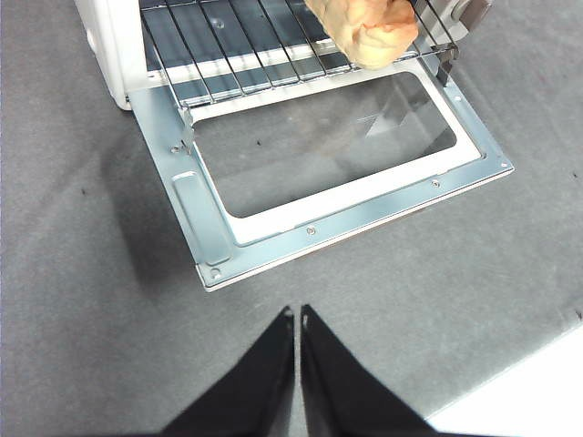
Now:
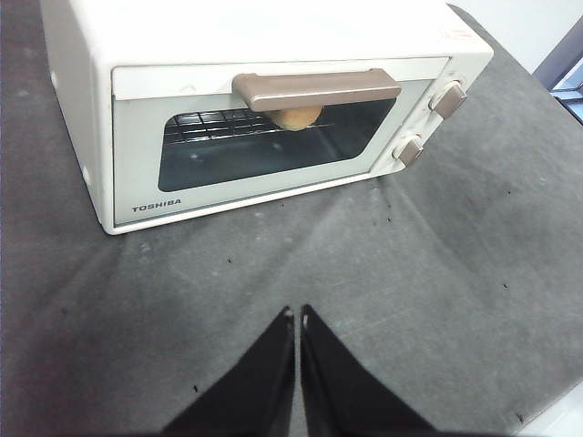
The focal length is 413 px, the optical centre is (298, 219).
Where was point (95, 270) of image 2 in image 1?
[114, 151]
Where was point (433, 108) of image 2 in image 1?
out of view
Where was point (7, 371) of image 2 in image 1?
[30, 250]
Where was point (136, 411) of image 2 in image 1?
[164, 291]
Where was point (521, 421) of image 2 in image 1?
[580, 318]
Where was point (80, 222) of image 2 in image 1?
[95, 99]
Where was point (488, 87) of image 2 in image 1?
out of view
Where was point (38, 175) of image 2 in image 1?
[47, 48]
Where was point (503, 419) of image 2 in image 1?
[559, 315]
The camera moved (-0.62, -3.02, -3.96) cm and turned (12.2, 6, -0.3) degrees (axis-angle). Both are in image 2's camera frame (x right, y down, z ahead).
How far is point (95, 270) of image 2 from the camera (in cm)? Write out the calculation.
Same point in image 1: (114, 151)
Lens distortion: small
Without the rotation = (114, 151) rotated by (-12.2, -6, 0.3) degrees = (62, 237)
Parallax in x = 62 - 95 = -33 px
Pixels from centre = 62 - 298 = -236 px
Depth = (focal length * move right - pixels from centre * move ahead) / parallax = (413 * (-0.62) - (-236) * (-3.96)) / (-33) = (-256.06 - 934.56) / (-33) = -1190.62 / (-33) = 36.1 cm
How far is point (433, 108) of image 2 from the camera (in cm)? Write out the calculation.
Same point in image 1: out of view, so can't triangulate
Estimated depth: about 43.9 cm
